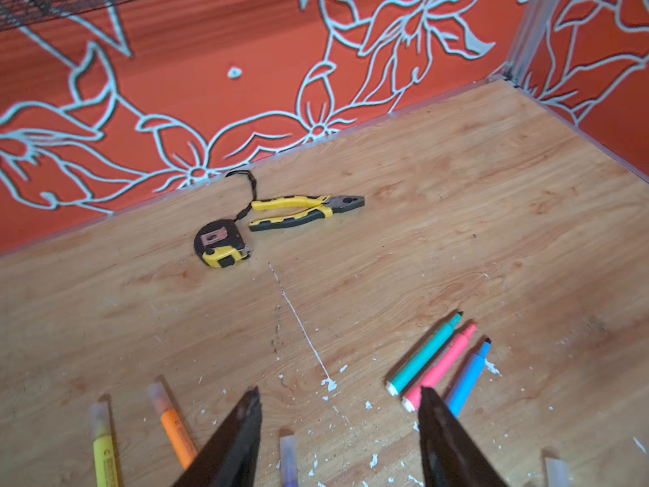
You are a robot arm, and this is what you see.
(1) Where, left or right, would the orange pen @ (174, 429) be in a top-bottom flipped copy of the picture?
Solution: left
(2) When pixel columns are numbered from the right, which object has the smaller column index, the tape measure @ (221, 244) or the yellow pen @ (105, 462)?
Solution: the tape measure
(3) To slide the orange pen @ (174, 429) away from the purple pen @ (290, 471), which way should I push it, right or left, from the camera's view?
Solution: left
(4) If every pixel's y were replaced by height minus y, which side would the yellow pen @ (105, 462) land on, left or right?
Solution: left
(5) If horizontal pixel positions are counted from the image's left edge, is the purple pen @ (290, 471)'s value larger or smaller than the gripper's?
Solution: smaller
